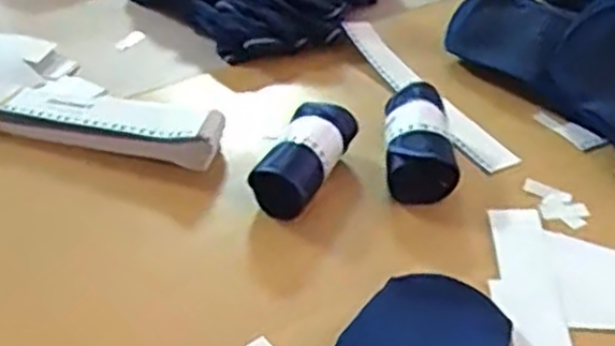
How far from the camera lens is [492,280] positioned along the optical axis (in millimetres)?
503

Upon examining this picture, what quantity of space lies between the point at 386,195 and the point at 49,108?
265 millimetres

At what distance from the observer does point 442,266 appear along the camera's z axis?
0.515 metres

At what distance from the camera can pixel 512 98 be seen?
2.202 ft

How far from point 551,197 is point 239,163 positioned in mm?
230

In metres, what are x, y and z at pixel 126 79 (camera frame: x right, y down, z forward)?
(-0.157, -0.081, 0.683)

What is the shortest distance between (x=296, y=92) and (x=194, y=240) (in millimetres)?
190

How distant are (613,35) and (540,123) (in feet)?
0.288

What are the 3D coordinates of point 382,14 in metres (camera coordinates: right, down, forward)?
(0.075, -0.158, 0.785)

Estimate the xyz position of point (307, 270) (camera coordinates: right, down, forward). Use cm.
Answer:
(0.0, 6.3, 51.0)

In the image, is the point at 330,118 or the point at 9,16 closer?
the point at 330,118

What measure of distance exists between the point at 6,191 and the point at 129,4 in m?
0.289

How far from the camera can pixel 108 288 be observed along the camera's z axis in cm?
49.6

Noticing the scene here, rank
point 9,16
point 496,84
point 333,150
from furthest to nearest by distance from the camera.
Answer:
point 9,16, point 496,84, point 333,150

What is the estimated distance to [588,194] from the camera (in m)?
0.579

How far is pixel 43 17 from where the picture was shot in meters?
0.776

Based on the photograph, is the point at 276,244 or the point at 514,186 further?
the point at 514,186

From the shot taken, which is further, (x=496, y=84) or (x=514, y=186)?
(x=496, y=84)

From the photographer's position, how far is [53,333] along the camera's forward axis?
0.470 meters

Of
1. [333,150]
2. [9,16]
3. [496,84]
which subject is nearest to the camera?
[333,150]

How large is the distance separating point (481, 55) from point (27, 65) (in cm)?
38.9

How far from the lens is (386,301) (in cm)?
48.3

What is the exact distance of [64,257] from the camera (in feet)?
1.677
